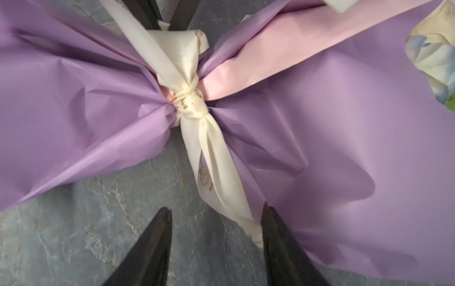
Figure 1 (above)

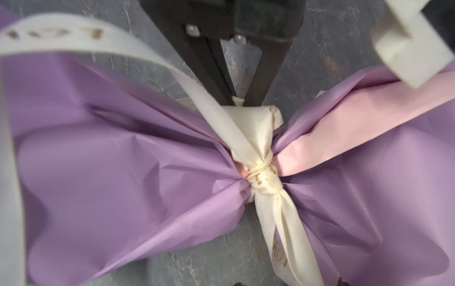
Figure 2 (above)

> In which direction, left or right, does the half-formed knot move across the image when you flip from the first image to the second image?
Right
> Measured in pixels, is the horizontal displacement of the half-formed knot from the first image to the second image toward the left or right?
Right
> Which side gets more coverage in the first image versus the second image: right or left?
Right
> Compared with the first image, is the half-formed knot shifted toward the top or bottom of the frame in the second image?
Bottom
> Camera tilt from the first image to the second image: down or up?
Up
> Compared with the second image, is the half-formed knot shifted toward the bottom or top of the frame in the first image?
Top
